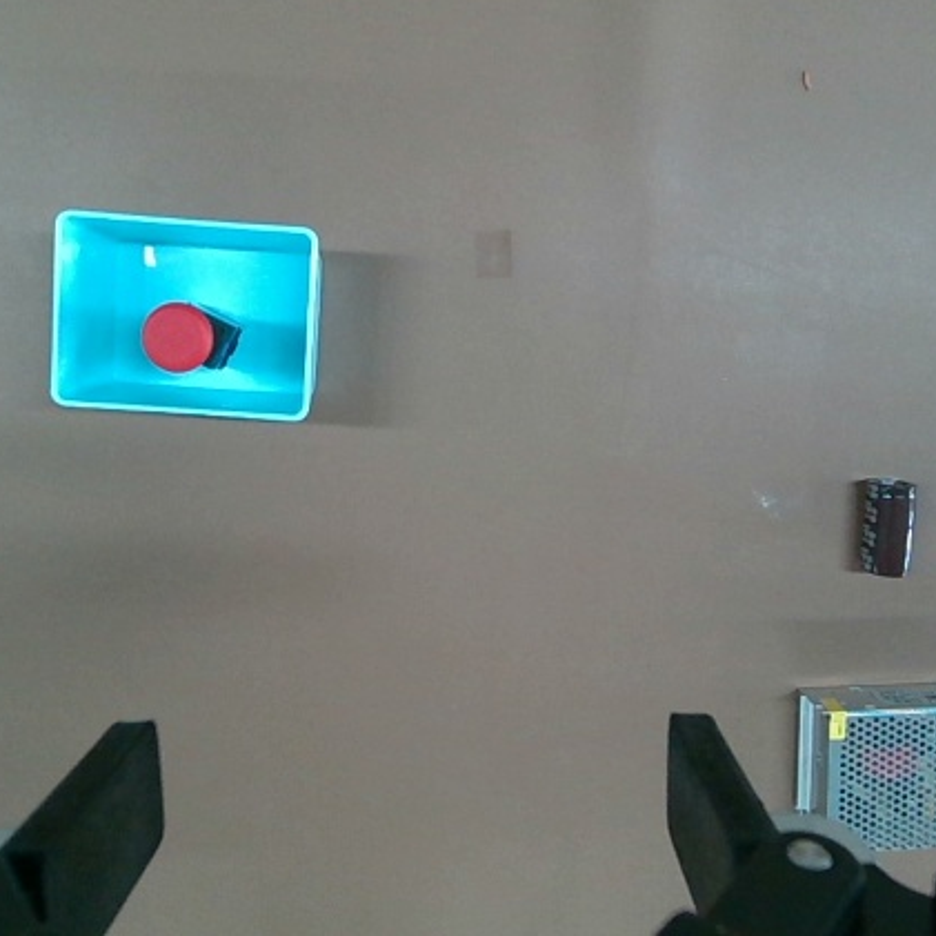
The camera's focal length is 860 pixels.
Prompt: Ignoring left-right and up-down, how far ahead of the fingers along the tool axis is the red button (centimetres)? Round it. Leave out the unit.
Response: 31

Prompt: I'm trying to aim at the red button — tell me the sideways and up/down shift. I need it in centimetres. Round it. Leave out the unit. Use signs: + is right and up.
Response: -15, +8

